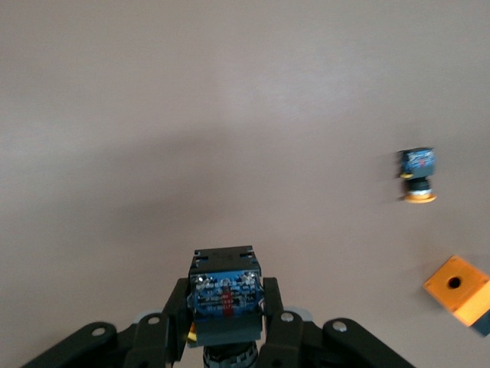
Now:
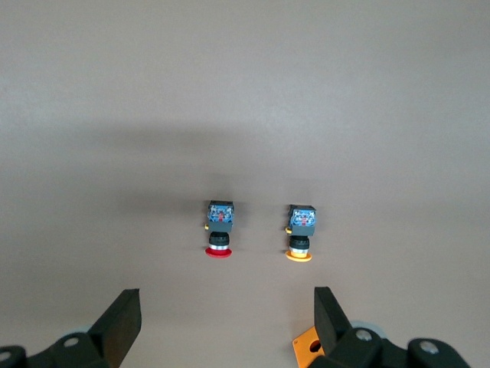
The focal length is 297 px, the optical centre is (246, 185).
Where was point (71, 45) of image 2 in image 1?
[167, 48]
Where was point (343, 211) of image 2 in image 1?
[454, 146]
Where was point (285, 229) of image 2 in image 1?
[402, 175]
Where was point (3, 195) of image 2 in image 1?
[132, 205]
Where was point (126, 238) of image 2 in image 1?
[249, 219]
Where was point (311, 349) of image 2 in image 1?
[450, 287]
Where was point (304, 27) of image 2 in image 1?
out of view
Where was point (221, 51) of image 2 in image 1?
[308, 16]
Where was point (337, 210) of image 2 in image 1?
[448, 145]
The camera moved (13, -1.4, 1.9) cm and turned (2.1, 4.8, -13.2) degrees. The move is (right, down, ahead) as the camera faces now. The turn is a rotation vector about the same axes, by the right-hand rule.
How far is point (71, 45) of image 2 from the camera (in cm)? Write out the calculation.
Same point in image 1: (167, 48)
Lens distortion: small
Without the rotation = (167, 48) rotated by (-2.1, -4.8, 13.2) degrees = (174, 41)
Disparity in x = 174 - 71 = 103 px
Pixels from centre = 174 - 246 = -72 px
Depth = (focal length * move right - pixels from centre * move ahead) / disparity = (297 * 13 - (-72) * 1.9) / 103 = (3861 - (-136.8)) / 103 = 3997.8 / 103 = 38.8 cm
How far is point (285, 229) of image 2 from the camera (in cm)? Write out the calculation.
Same point in image 1: (402, 175)
Lens distortion: small
Without the rotation = (402, 175) rotated by (-2.1, -4.8, 13.2) degrees = (369, 218)
Disparity in x = 369 - 285 = 84 px
Pixels from centre = 369 - 246 = 123 px
Depth = (focal length * move right - pixels from centre * move ahead) / disparity = (297 * 13 - 123 * 1.9) / 84 = (3861 - 233.7) / 84 = 3627.3 / 84 = 43.2 cm
